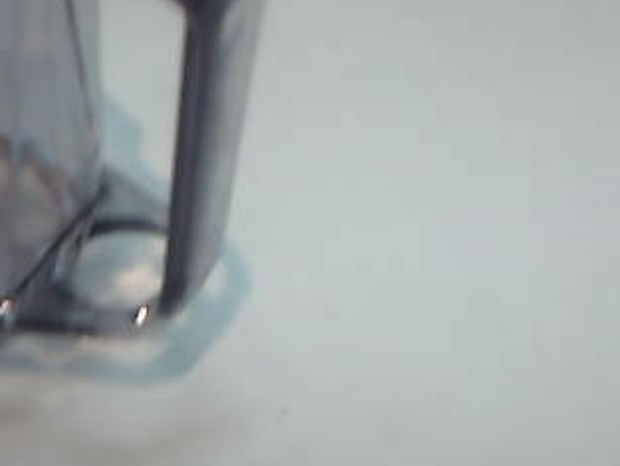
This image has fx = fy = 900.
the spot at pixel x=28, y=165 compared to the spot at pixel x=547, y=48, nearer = the spot at pixel x=28, y=165
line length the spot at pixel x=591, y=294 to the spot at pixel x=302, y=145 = 7 cm
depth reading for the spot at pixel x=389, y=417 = 17 cm
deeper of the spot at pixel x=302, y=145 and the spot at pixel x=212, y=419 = the spot at pixel x=302, y=145
